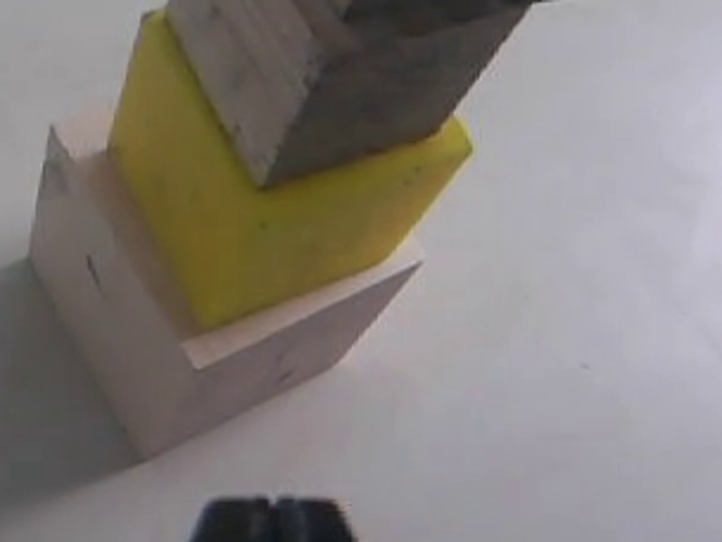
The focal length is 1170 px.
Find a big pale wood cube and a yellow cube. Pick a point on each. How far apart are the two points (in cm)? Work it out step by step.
Big pale wood cube: at (314, 91), depth ≈ 22.3 cm
Yellow cube: at (245, 246), depth ≈ 26.3 cm
Gap across the image ≈ 3.2 cm
Depth gap = 26.3 - 22.3 = 4.0 cm
Distance = √(gap across the image² + depth gap²) = √(3.2² + 4.0²) = 5.1 cm
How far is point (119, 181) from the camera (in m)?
0.312
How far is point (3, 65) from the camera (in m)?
0.423
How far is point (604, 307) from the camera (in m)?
0.437
